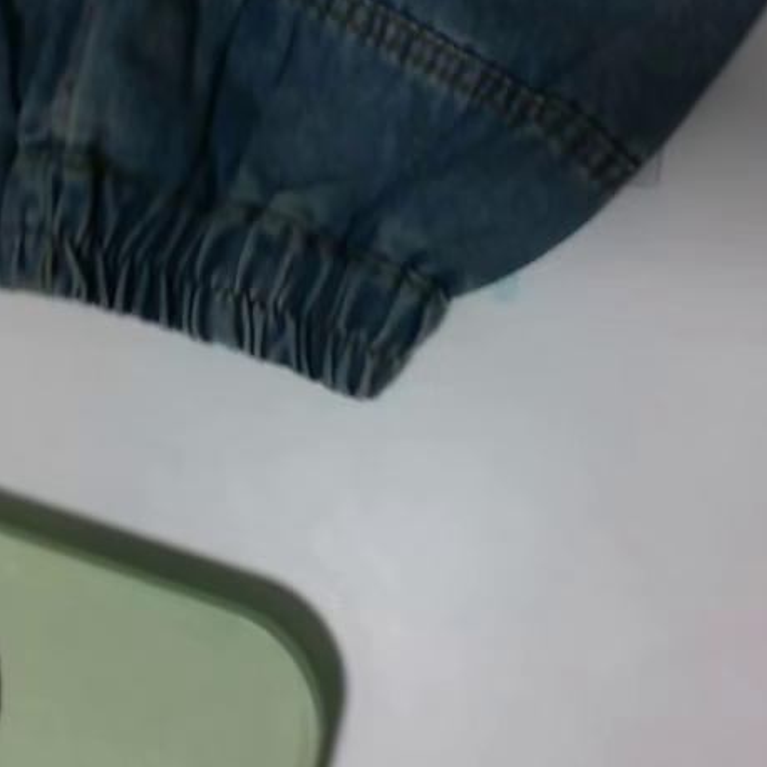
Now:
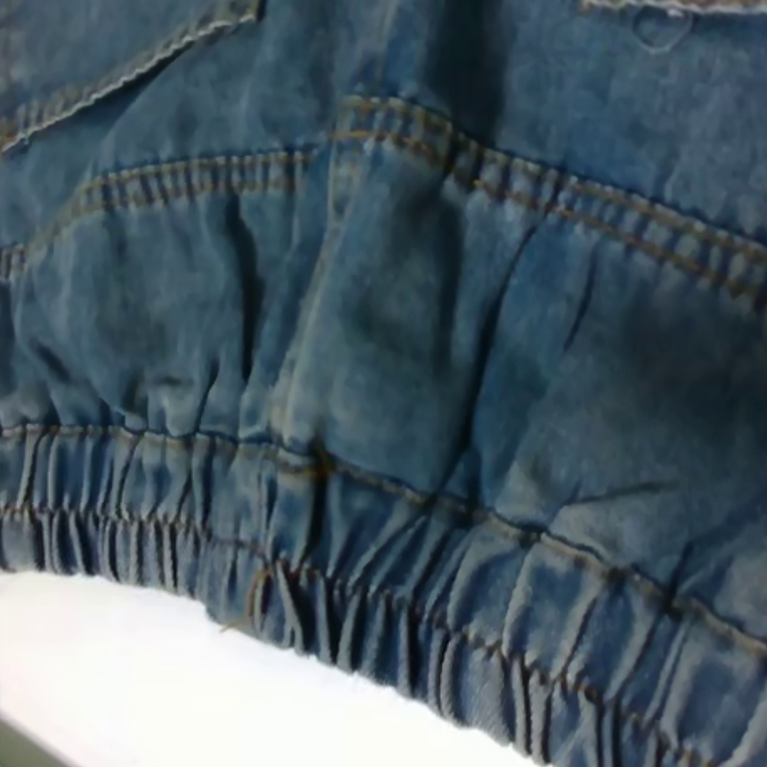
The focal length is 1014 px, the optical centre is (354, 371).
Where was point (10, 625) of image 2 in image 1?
out of view
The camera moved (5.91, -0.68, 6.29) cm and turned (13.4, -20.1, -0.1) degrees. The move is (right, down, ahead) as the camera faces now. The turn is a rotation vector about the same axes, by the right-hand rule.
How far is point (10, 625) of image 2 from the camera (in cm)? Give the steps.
Same point in image 1: out of view, so can't triangulate
Estimated depth ≈ 40.2 cm
